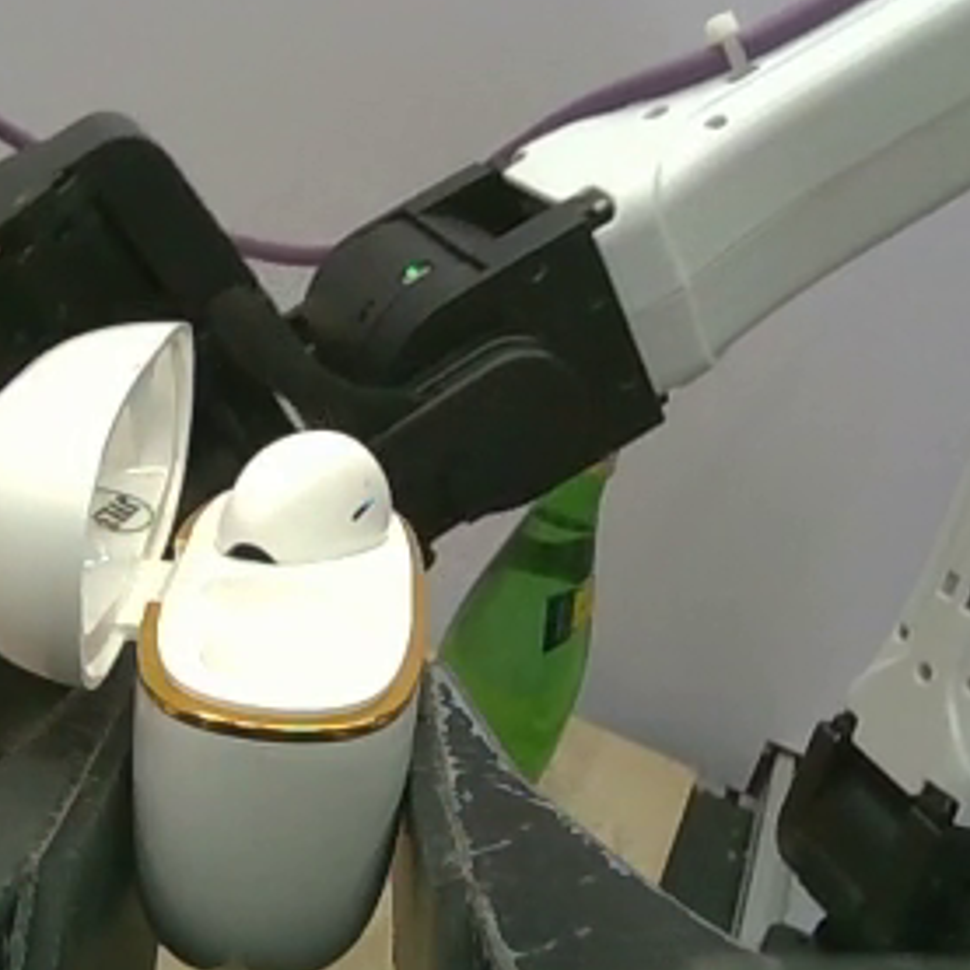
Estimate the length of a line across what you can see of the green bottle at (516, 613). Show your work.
Real size ≈ 5.8 cm
Opposite edges: (461, 606), (590, 624)
Size in the image = √((590 - 461)² + (624 - 606)²) = 130 px
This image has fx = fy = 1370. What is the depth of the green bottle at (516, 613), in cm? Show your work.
Distance = focal length · real size / size in the image = 1370 · 5.8 / 130 = 61.1 cm
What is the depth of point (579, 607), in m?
0.617
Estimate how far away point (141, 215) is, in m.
0.278
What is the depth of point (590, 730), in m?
0.756
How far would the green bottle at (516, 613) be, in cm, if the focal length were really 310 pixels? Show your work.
Distance = focal length · real size / size in the image = 310 · 5.8 / 130 = 13.8 cm
